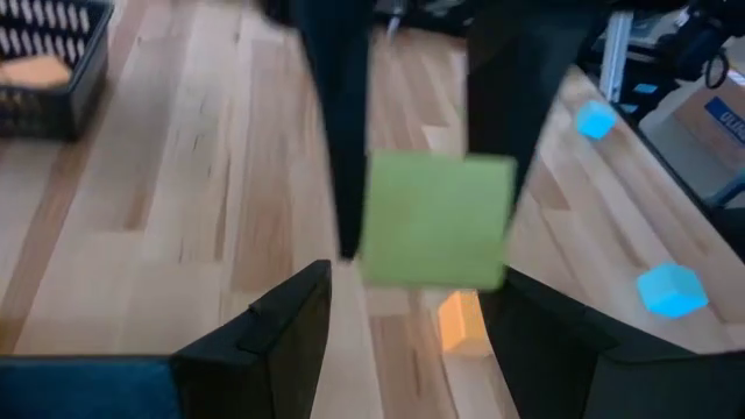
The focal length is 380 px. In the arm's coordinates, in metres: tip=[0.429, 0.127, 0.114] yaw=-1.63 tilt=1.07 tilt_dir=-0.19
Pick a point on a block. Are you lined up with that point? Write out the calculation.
Block: pixel (437, 221)
Going straight down, the gripper lands at: (409, 278)
Offset right in the image ≈ -0.005 m (measured in the arm's xy plane; from this camera angle, the point appears right of the landing spot)
Offset up in the image ≈ -0.004 m
Image right, in the arm's axes = (cos(yaw), sin(yaw)) = (cos(-1.63), sin(-1.63)) = (-0.059, -0.998)
Image up, in the arm's axes = (-sin(yaw), cos(yaw)) = (0.998, -0.059)
Move = offset right × image right + offset up × image up = -0.005 × (-0.059, -0.998) + (-0.004) × (0.998, -0.059) = (-0.004, 0.005) m
Target = tip + move = (0.429, 0.127) + (-0.004, 0.005) = (0.425, 0.132) m
Length of the move = √((-0.004)² + 0.005²) = 0.006 m
Lined up (within 0.02 m)? 0.006 < 0.02, so yes
